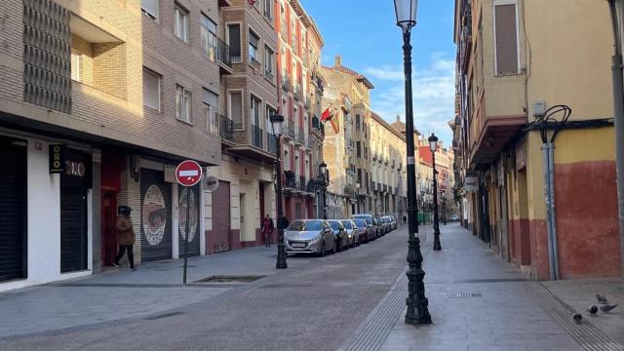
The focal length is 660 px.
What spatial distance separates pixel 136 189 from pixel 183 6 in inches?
275

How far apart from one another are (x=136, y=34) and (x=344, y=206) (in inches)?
1959

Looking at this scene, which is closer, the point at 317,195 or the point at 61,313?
the point at 61,313

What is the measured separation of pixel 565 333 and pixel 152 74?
16.0m

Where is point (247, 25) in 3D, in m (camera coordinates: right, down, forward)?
(-3.03, -6.98, 30.73)

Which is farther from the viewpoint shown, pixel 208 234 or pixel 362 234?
pixel 362 234

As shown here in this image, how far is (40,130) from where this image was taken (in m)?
15.3

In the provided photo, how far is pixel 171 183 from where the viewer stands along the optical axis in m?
24.2

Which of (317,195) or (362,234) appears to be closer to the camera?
(362,234)

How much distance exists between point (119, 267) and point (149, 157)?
12.9ft

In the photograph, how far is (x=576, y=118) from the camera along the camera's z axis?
1391cm

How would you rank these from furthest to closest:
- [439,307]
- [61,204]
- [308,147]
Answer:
1. [308,147]
2. [61,204]
3. [439,307]

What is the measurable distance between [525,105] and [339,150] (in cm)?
5208

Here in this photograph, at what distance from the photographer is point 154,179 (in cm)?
2284

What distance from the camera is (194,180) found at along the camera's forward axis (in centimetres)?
1531

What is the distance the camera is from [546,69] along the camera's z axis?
14289mm

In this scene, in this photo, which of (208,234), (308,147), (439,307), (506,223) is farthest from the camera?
(308,147)

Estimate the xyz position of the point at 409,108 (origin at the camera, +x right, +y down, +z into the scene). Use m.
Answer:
(1.48, -1.02, 10.04)

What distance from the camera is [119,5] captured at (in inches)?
712

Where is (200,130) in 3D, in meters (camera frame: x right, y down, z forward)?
(-4.17, -1.69, 24.61)

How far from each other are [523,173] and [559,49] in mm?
3830

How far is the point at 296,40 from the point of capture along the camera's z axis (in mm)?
45438

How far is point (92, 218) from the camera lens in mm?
18328
